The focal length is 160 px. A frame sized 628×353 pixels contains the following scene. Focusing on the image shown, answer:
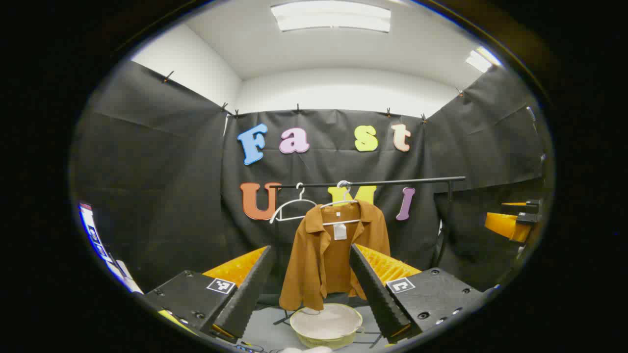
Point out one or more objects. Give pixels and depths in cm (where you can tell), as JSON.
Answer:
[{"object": "black rail", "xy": [372, 183]}, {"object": "laundry hamper", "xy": [327, 326]}, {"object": "brown shirt", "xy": [333, 255], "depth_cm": 57.4}, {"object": "white hanger", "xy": [344, 201]}]

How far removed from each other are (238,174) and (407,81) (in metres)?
2.162

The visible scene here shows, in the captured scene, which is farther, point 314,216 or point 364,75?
point 364,75

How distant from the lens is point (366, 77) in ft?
4.845

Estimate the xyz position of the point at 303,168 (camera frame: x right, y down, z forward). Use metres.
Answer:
(-0.066, -0.096, 1.057)

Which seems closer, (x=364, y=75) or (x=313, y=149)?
(x=313, y=149)

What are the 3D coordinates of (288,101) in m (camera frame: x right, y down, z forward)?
(-0.278, -0.985, 1.503)

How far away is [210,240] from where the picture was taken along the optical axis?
0.795 meters

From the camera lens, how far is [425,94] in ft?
3.936

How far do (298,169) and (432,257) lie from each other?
128.3cm

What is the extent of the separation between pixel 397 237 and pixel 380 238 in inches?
20.66

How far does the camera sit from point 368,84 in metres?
1.467

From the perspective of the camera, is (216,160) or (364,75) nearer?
(216,160)

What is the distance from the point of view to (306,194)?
1.037m

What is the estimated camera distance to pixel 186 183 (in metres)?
0.703

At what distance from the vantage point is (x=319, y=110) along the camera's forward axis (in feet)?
3.549

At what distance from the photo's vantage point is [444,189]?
31.29 inches

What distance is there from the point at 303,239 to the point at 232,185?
73.9 cm
